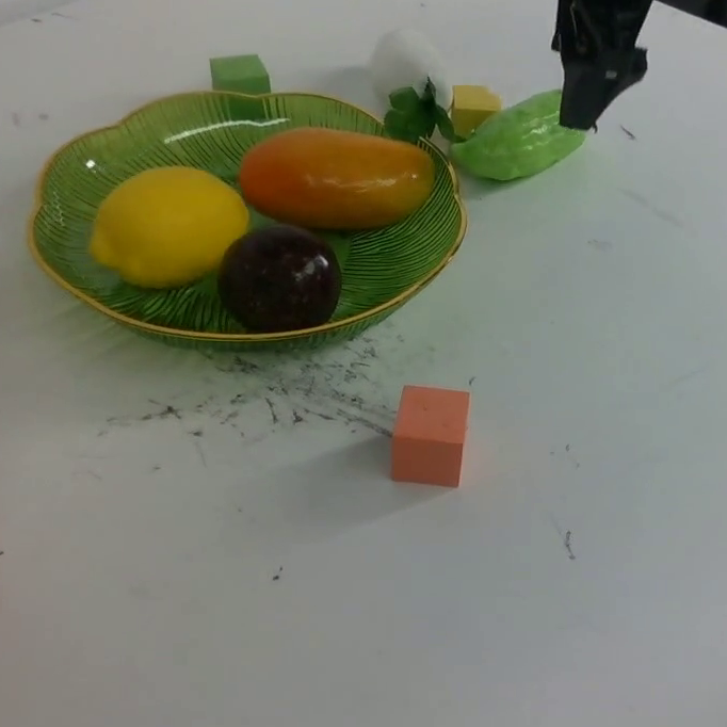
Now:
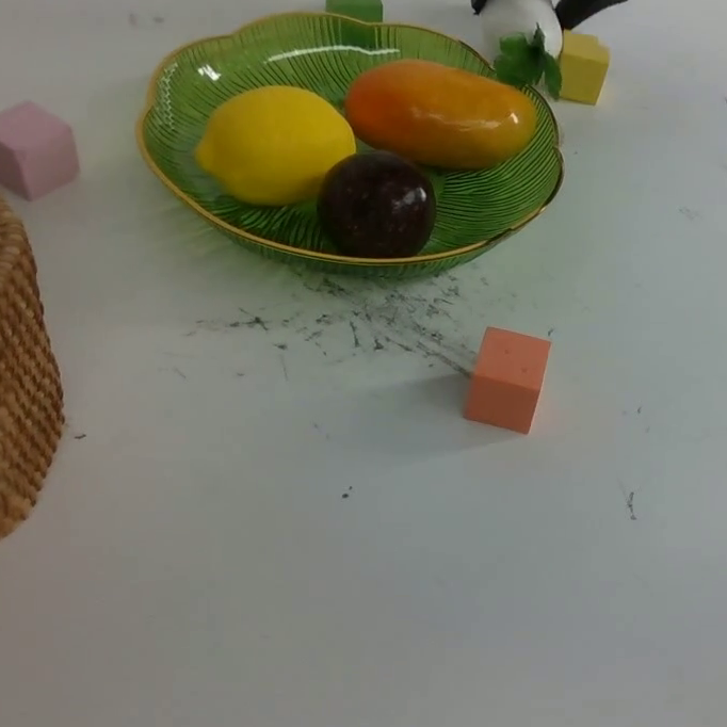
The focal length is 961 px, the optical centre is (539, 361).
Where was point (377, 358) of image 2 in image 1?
[298, 431]
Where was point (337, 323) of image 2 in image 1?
[252, 401]
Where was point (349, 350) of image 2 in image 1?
[267, 427]
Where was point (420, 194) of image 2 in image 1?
[321, 262]
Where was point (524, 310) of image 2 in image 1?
[443, 363]
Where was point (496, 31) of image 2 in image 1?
[385, 87]
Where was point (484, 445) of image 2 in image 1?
[415, 505]
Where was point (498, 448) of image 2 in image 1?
[430, 505]
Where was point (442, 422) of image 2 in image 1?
[370, 488]
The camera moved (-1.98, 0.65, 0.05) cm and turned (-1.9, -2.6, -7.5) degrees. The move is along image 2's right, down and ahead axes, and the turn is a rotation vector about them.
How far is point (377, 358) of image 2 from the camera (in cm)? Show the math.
Match in image 1: (298, 431)
Lens distortion: small
Corrected for the turn = (298, 431) rotated by (1.9, 2.6, 7.5) degrees = (339, 370)
Shift in x = 339 - 377 = -38 px
Pixels from centre = 339 - 539 = -200 px
Depth = (focal length * move right - pixels from centre * move ahead) / shift = (961 * (-1.98) - (-200) * 0.05) / (-38) = (-1902.78 - (-10)) / (-38) = -1892.78 / (-38) = 49.8 cm
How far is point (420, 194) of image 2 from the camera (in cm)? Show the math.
Match in image 1: (321, 262)
Lens distortion: small
Corrected for the turn = (321, 262) rotated by (1.9, 2.6, 7.5) degrees = (382, 206)
Shift in x = 382 - 420 = -38 px
Pixels from centre = 382 - 539 = -157 px
Depth = (focal length * move right - pixels from centre * move ahead) / shift = (961 * (-1.98) - (-157) * 0.05) / (-38) = (-1902.78 - (-7.85)) / (-38) = -1894.93 / (-38) = 49.9 cm
